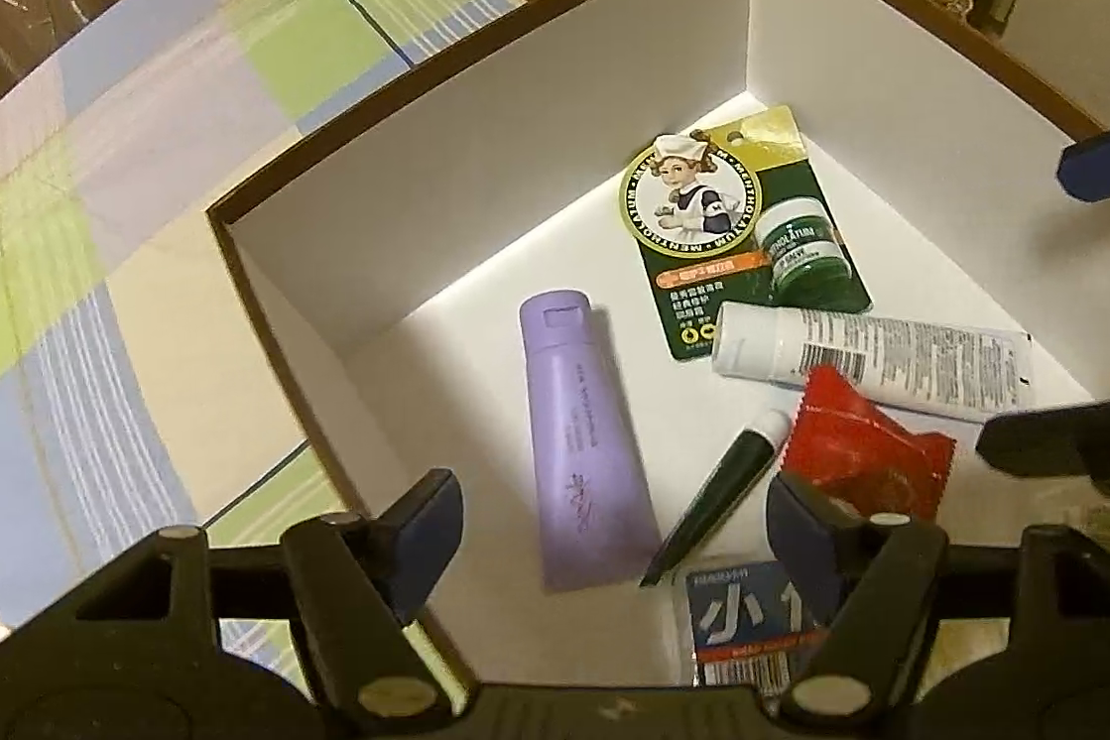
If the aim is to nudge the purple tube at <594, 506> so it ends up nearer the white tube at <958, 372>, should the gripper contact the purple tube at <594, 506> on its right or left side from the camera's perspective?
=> left
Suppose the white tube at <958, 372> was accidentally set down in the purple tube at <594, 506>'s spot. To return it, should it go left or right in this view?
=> right
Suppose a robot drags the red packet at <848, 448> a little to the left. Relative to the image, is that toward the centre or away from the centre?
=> toward the centre
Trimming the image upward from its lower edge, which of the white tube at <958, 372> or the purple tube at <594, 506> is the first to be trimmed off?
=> the purple tube
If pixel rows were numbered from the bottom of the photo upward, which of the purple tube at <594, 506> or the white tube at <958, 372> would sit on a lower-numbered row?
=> the purple tube
